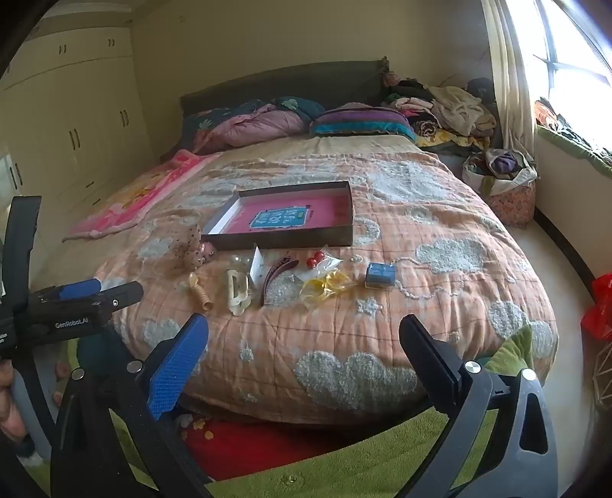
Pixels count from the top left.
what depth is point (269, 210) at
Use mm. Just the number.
567
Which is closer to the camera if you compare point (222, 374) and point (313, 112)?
point (222, 374)
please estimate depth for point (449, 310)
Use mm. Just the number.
275
